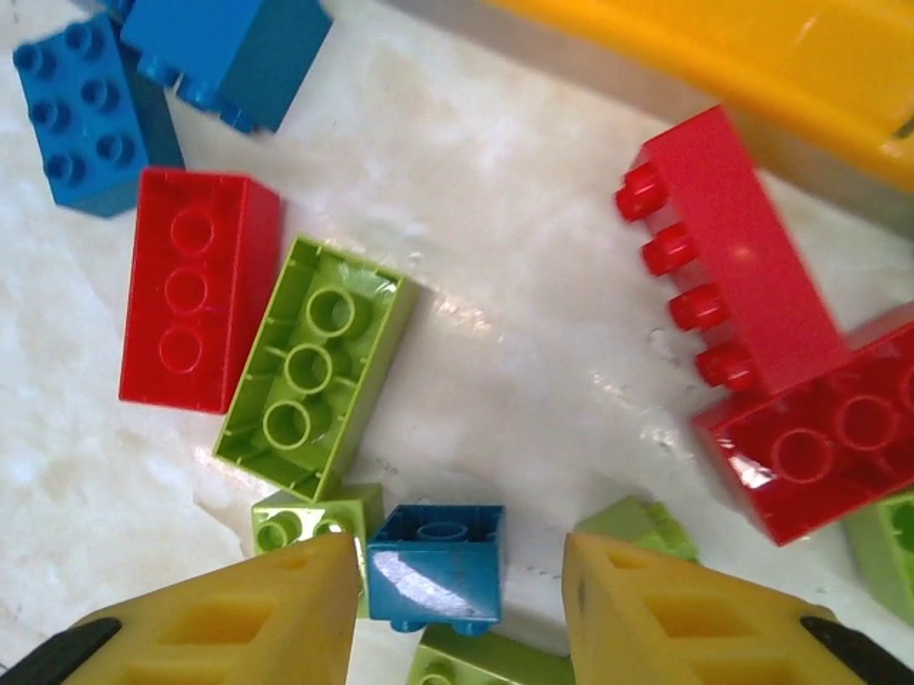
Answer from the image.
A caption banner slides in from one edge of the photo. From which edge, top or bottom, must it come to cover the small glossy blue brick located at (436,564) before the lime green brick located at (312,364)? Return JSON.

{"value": "bottom"}

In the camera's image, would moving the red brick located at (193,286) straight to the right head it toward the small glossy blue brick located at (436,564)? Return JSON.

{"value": "yes"}

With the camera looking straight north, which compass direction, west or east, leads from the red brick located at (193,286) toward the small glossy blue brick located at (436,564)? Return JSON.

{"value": "east"}

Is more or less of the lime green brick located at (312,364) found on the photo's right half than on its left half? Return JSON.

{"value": "less"}

